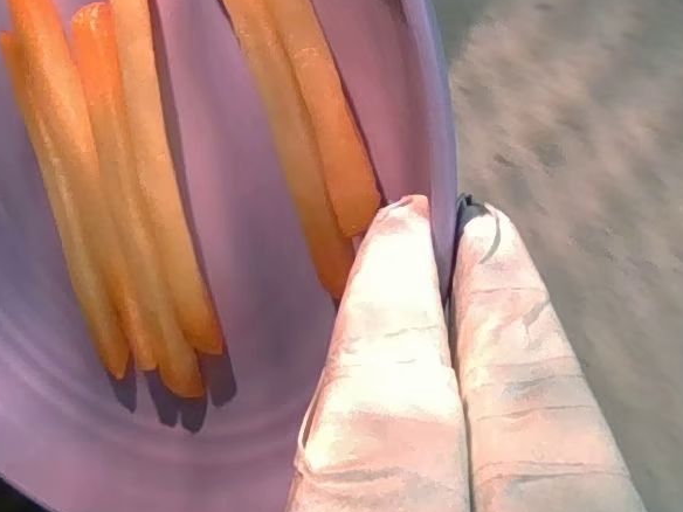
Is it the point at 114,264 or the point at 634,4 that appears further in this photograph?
the point at 634,4

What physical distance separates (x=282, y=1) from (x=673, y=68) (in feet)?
0.479

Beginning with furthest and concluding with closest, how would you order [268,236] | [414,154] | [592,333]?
[592,333], [268,236], [414,154]

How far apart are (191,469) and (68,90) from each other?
0.306 feet

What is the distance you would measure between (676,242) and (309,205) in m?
0.154

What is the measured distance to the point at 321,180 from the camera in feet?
0.472

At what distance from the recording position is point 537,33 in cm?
24.5

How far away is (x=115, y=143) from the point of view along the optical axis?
0.172m

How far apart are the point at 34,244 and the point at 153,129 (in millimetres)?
63

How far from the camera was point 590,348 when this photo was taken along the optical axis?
272 millimetres

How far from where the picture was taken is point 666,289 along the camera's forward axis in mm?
253

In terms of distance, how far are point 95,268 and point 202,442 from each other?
4.9 cm

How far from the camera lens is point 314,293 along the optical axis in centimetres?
16.2

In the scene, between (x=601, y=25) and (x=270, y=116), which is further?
(x=601, y=25)

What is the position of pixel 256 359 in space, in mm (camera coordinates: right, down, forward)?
(-20, 24, 176)

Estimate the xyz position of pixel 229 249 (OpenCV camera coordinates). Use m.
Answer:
(-0.025, -0.001, 0.174)

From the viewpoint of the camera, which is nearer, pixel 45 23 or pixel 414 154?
pixel 414 154

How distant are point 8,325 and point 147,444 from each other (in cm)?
5.6

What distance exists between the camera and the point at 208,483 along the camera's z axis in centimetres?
17.7

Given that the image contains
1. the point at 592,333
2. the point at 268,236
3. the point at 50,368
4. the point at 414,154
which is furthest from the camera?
the point at 592,333

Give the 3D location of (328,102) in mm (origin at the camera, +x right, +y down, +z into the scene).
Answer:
(-2, -28, 138)

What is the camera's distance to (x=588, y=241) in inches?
10.23

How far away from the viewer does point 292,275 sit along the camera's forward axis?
0.541 ft
